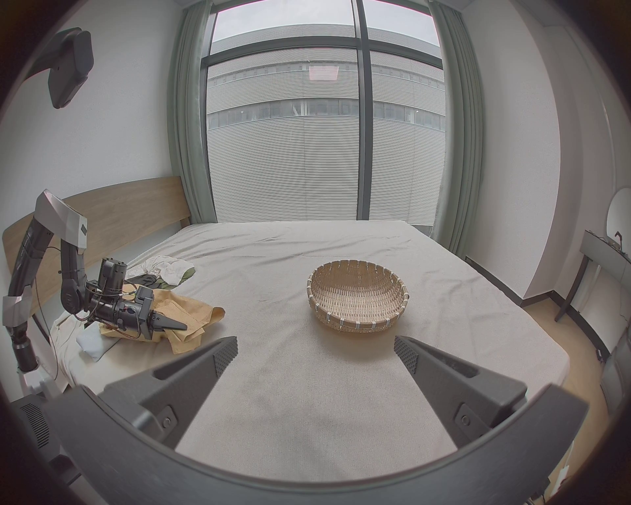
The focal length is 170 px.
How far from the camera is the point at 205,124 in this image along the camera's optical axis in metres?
1.150

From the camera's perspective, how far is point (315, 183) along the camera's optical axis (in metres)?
1.403

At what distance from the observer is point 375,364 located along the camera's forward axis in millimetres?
304

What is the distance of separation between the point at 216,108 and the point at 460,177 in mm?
2213

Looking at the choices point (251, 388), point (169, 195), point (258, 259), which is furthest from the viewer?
point (169, 195)

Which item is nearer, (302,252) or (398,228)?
(302,252)

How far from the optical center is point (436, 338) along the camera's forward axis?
337 millimetres

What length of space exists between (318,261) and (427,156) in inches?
53.45

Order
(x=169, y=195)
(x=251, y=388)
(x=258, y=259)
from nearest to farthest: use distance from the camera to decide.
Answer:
(x=251, y=388) < (x=258, y=259) < (x=169, y=195)

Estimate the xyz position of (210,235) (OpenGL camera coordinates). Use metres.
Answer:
(-0.738, 0.125, -1.081)

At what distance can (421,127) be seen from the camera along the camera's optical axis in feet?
3.537

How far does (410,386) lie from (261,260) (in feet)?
2.251

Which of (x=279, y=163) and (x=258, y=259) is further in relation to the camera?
(x=279, y=163)

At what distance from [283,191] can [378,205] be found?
82.2cm

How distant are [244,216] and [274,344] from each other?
138.2 centimetres

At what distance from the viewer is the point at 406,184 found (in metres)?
1.287

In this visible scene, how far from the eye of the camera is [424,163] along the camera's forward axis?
1.201 metres

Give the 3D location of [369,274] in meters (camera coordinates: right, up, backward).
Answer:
(0.181, -0.067, -0.554)

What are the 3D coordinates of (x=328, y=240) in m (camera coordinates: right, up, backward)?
(0.076, 0.075, -0.955)

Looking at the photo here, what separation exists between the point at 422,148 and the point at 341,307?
1496 mm

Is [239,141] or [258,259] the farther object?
[239,141]

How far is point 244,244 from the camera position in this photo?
91.1 cm

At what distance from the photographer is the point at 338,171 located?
1366 mm
